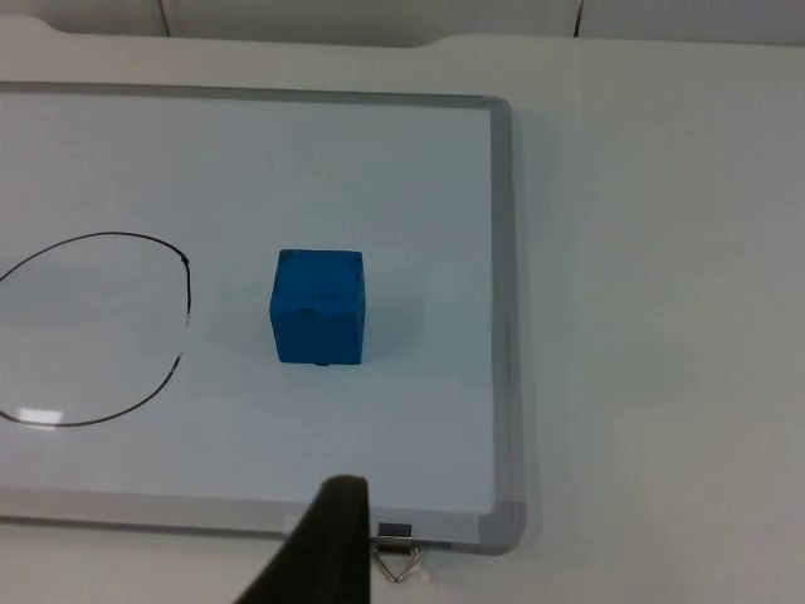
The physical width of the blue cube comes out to 2.1 inches.
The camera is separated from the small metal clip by 15.4 inches.
